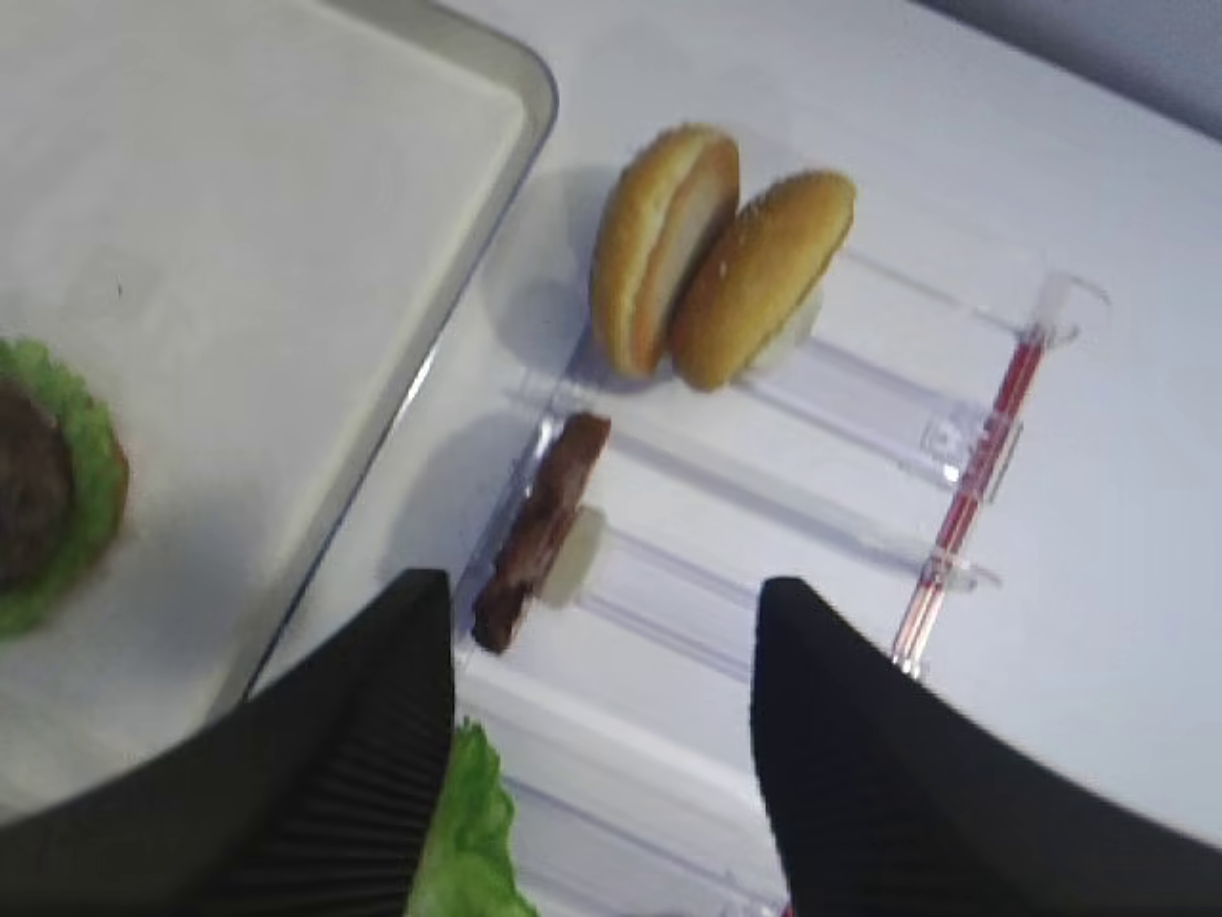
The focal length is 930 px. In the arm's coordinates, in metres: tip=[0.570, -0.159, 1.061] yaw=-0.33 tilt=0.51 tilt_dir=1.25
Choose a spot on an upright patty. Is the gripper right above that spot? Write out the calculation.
Upright patty: pixel (545, 526)
Where the gripper would land: (610, 576)
Error right in the picture ≈ -0.021 m
Error up in the picture ≈ 0.017 m
Picture right, in the arm's axes = (cos(yaw), sin(yaw)) = (cos(-0.33), sin(-0.33)) = (0.946, -0.324)
Picture up, in the arm's axes = (-sin(yaw), cos(yaw)) = (0.324, 0.946)
Move = error right × picture right + error up × picture up = -0.021 × (0.946, -0.324) + 0.017 × (0.324, 0.946) = (-0.014, 0.023) m
Goal = tip + move = (0.570, -0.159) + (-0.014, 0.023) = (0.556, -0.136) m
Length of the move = √((-0.014)² + 0.023²) = 0.027 m
Lined up (within 0.02 m)? 0.027 ≥ 0.02, so no
